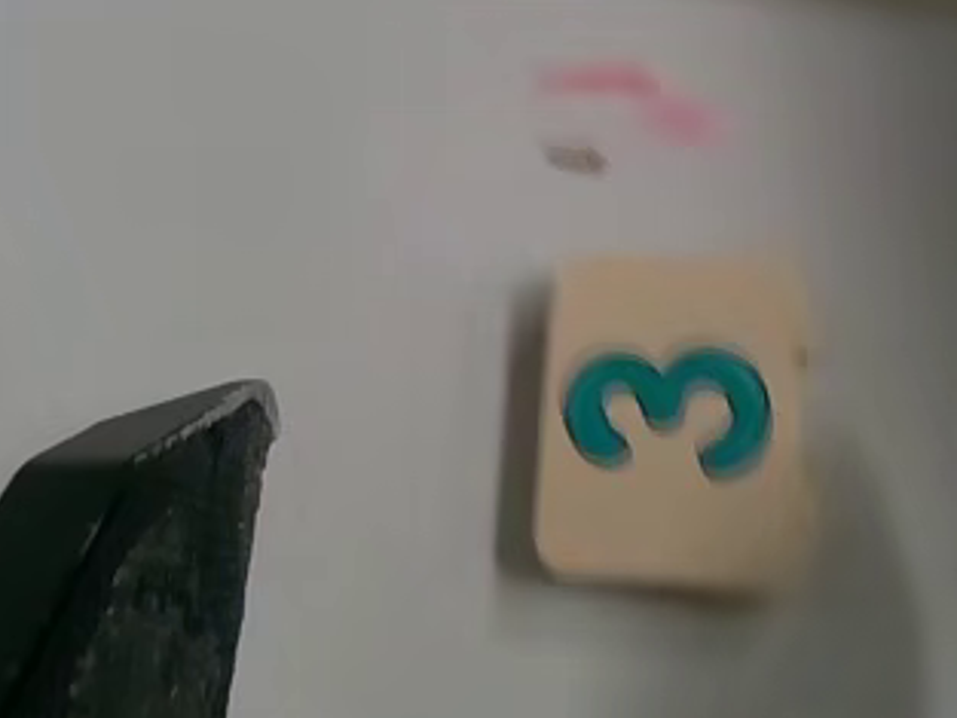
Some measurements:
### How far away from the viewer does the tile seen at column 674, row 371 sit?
approx. 12.8 centimeters

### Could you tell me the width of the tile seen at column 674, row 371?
approx. 2.7 centimeters

